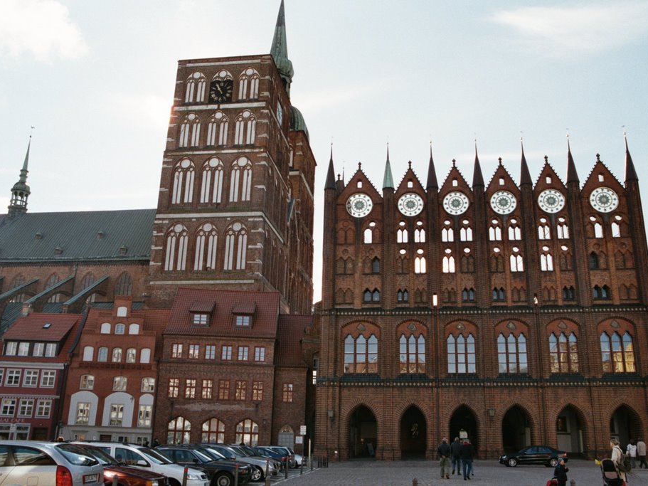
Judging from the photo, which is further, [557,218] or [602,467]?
[557,218]

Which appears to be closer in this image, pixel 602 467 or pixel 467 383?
pixel 602 467

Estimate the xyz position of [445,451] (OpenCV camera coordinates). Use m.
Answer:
(5.48, 9.38, 29.37)

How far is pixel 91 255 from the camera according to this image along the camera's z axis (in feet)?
239

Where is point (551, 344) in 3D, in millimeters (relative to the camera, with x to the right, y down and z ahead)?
(16111, 7149, 45995)

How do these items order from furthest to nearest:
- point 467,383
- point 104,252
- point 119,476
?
1. point 104,252
2. point 467,383
3. point 119,476

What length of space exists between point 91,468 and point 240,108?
2317 inches

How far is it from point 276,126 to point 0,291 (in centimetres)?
3509

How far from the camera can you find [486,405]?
4498 centimetres

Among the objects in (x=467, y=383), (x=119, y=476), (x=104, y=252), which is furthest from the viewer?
(x=104, y=252)

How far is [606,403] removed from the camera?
43.8 meters

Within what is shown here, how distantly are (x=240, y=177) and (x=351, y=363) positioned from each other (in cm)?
2755

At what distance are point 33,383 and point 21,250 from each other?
28.7 metres

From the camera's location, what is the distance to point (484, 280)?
47252 millimetres

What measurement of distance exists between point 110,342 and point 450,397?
26.4m

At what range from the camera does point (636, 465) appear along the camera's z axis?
131ft

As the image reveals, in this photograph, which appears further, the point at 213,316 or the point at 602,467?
the point at 213,316

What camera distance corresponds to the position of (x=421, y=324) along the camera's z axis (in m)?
47.4

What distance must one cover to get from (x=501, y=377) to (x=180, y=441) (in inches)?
940

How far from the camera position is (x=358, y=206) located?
50921mm

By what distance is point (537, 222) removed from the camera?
1907 inches

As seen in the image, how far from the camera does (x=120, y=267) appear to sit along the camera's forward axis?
7057 cm

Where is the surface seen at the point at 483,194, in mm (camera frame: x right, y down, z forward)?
(12100, -3673, 49461)
